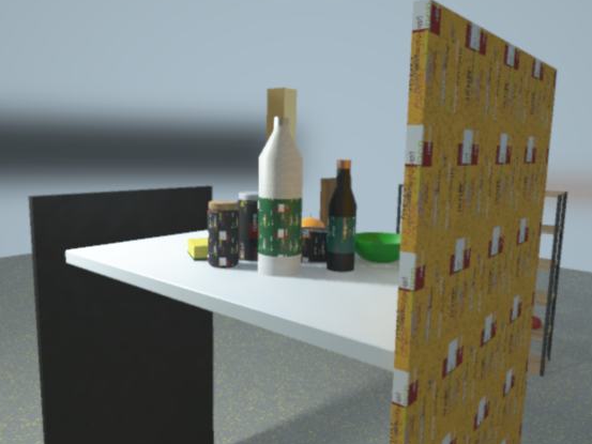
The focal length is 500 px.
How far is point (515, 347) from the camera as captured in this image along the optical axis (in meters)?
0.984

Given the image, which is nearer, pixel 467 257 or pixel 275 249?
pixel 467 257

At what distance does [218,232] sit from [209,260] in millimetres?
68

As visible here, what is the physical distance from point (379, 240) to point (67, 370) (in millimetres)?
917

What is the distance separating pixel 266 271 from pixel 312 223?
30.6cm

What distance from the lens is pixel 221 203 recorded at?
1.028 m

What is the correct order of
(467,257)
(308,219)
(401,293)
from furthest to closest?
(308,219)
(467,257)
(401,293)

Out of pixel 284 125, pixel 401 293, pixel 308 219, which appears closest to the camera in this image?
pixel 401 293

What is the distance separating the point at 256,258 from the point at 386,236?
12.98 inches

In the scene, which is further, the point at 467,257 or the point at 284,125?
the point at 284,125

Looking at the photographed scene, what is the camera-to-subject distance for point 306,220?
4.195ft

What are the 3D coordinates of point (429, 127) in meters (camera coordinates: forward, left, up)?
(0.585, -0.157, 0.111)

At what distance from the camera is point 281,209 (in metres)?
0.971

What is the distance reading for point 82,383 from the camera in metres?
1.418

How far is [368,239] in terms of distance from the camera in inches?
47.88

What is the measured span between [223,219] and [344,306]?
1.133 feet

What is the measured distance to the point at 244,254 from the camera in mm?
1114

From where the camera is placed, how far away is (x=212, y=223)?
1.036 m

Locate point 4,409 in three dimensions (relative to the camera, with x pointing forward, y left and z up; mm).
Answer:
(2154, 1239, -798)

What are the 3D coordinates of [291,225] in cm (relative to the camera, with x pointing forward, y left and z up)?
(98.3, 0.8, -0.6)

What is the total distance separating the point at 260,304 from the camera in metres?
0.816

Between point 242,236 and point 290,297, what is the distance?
297 mm

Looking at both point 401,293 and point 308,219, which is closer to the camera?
point 401,293
